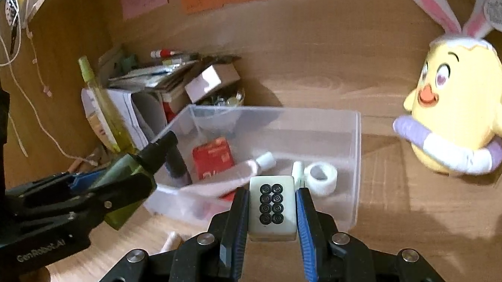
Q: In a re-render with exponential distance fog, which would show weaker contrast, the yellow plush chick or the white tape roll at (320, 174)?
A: The white tape roll
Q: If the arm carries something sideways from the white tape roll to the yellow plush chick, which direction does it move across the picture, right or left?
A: Right
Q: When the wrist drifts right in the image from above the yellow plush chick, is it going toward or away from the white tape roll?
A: Away from
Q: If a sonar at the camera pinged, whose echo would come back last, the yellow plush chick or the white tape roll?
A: The white tape roll
